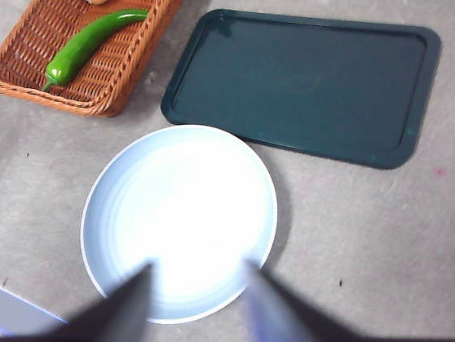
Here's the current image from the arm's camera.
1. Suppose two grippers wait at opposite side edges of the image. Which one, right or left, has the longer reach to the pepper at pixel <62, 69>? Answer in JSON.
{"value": "right"}
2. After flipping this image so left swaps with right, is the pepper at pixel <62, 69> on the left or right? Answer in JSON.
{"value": "right"}
